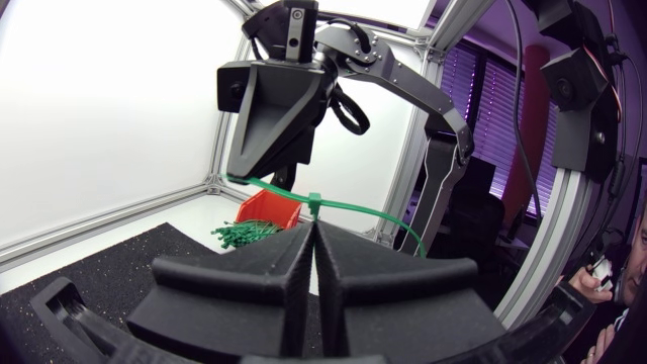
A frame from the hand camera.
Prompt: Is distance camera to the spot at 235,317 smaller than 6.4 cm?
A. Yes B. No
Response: A

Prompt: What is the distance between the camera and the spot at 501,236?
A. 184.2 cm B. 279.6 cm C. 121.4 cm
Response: C

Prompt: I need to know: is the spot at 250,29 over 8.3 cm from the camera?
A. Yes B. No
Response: A

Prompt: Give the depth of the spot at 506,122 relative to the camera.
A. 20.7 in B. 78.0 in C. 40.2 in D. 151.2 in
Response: B

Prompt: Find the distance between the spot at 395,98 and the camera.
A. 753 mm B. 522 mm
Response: A

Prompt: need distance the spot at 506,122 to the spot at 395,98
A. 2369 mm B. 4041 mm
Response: A

